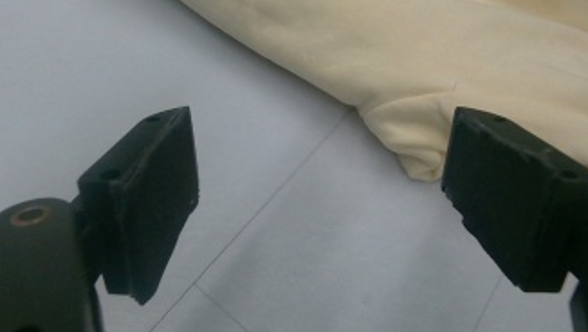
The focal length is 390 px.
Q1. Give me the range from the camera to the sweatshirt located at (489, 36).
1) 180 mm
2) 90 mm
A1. 1

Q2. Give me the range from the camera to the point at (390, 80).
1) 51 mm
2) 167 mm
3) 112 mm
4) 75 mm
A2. 2

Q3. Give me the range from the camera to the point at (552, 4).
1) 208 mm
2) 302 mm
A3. 1

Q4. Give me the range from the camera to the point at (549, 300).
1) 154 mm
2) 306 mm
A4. 1

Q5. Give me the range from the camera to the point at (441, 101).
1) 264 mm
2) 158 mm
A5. 2

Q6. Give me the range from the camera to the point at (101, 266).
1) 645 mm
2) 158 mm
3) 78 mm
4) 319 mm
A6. 3

